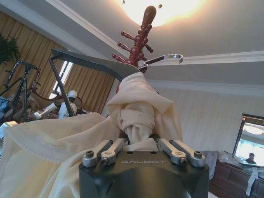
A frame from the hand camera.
(1) I want the one farther from the camera, point column 49, row 92 or point column 113, row 38. Return JSON.
Solution: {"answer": "point column 49, row 92"}
(2) Where along the depth axis is point column 206, row 133, counting from the camera, in m? Return JSON.
Solution: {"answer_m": 3.55}
(3) From where this photo was taken, how far away is point column 230, row 186, in m? Return JSON.
Solution: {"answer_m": 2.53}
(4) the depth at point column 97, row 22, in m? Return JSON.
Solution: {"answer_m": 3.36}
(5) Distance of point column 35, row 40 from the lens, in m? Return JSON.
Solution: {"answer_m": 4.32}
(6) How far does point column 35, row 39 lie from the point of view of this shot, in m? Return JSON.
Solution: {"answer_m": 4.31}
